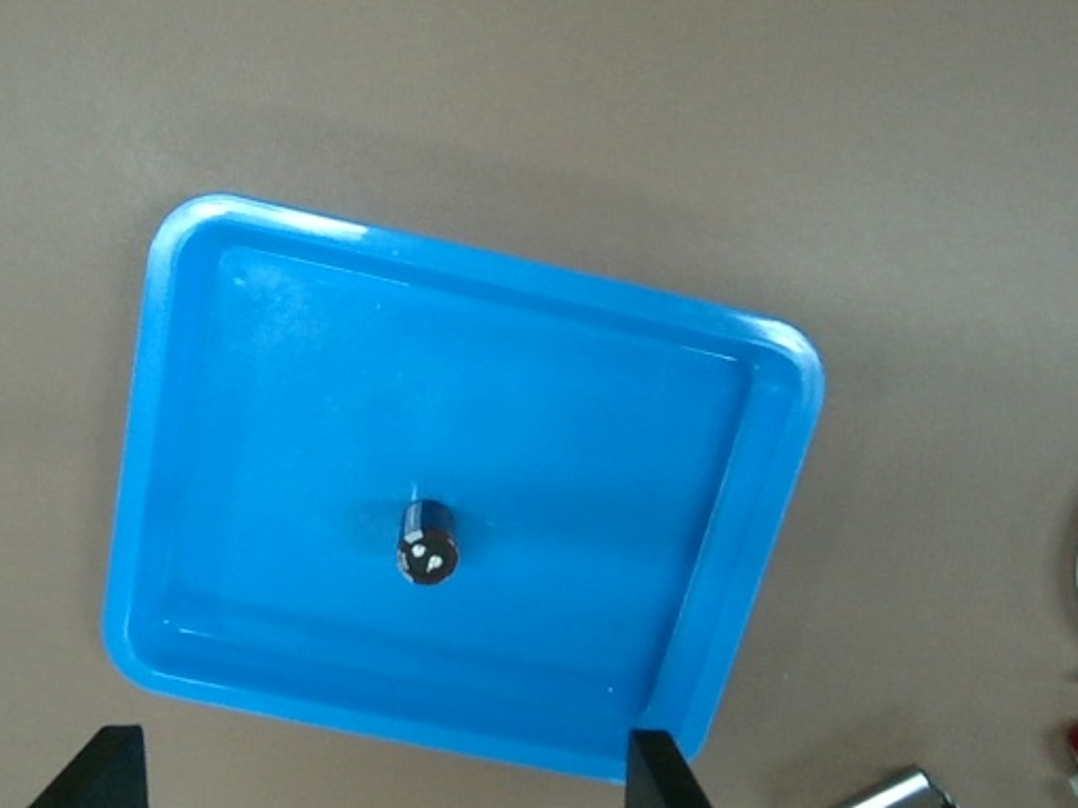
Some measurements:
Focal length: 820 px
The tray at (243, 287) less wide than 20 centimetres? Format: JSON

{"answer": false}

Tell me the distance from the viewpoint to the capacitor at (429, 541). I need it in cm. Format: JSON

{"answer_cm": 39.8}

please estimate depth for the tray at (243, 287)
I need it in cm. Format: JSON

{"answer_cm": 41.2}

